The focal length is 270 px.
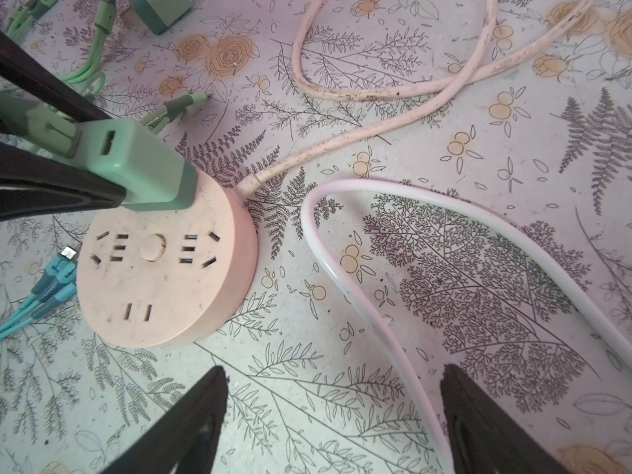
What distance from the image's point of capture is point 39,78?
0.389ft

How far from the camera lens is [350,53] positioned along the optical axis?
7.83 inches

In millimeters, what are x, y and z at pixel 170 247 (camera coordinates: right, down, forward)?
(-82, 5, 158)

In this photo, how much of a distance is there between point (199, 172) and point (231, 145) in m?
0.05

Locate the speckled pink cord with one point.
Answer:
(316,151)

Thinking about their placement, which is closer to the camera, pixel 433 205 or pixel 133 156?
pixel 133 156

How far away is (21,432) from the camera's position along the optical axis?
18.5 centimetres

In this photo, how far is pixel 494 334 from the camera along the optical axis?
0.13m

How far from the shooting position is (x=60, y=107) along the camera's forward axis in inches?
5.06

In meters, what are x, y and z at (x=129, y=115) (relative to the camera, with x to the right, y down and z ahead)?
(-0.158, -0.098, 0.237)

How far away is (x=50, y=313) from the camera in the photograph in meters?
0.20

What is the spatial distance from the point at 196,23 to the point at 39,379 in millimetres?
287

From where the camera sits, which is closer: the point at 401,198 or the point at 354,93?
the point at 401,198

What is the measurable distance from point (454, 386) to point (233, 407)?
0.12 m

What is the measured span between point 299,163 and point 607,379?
0.645 ft

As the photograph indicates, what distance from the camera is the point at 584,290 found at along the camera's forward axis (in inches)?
5.03

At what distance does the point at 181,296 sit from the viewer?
0.488 feet

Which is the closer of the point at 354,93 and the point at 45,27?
the point at 354,93
